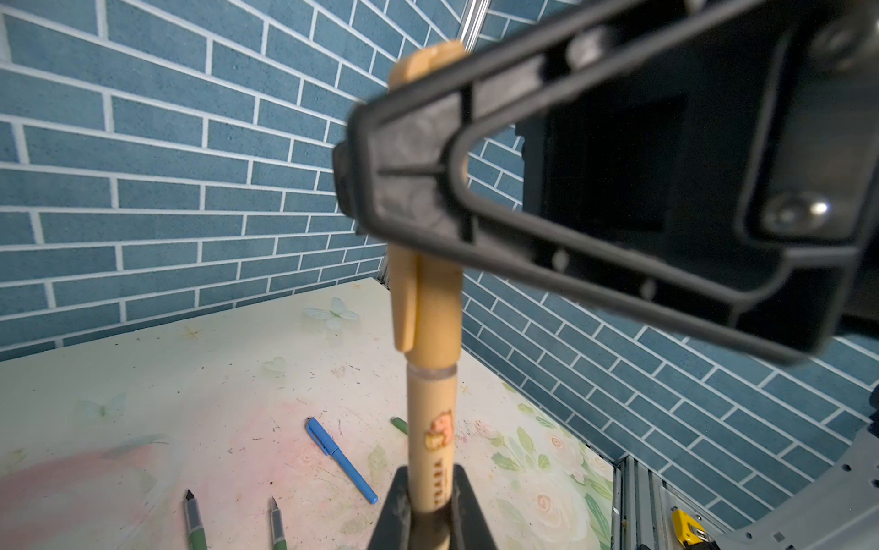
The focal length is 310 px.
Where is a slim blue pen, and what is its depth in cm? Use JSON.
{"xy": [316, 430], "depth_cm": 41.8}
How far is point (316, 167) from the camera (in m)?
0.538
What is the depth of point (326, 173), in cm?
55.8
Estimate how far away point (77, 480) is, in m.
0.292
